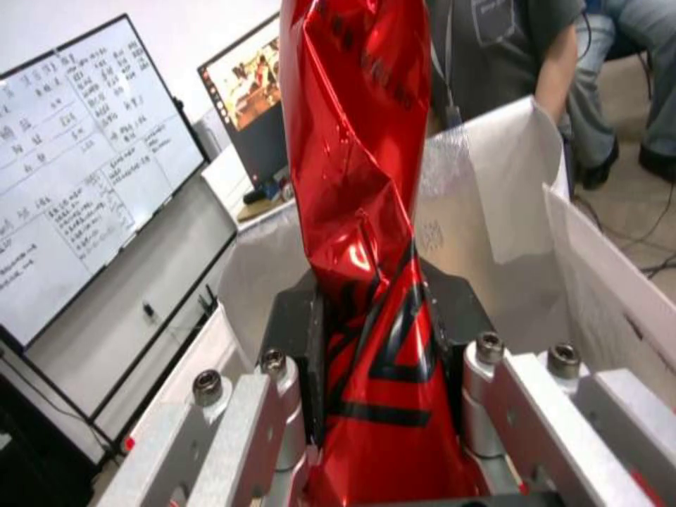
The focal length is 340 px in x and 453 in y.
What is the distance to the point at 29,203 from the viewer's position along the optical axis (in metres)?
1.851

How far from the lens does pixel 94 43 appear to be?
84.88 inches

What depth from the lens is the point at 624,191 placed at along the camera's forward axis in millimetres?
1676

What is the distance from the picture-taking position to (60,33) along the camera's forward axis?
81.28 inches

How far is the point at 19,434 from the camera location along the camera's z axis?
1.902m

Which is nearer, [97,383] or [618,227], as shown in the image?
[618,227]

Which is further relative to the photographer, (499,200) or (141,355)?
(141,355)

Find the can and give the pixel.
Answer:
(359,177)

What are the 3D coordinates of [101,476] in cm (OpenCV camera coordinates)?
(-151.6, 106.5, 217.7)

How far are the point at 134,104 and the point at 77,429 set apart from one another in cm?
162.2

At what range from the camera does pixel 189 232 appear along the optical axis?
9.132 ft

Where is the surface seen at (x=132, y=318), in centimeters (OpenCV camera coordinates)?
(-145.3, 33.4, 241.2)

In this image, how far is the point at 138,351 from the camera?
242.4 centimetres

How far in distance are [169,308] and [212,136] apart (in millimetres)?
1084

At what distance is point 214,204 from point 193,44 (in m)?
0.982

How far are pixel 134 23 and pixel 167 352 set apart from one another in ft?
5.918

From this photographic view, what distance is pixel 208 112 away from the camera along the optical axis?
108.49 inches

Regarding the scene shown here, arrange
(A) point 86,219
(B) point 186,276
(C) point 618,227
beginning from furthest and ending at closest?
(B) point 186,276, (A) point 86,219, (C) point 618,227
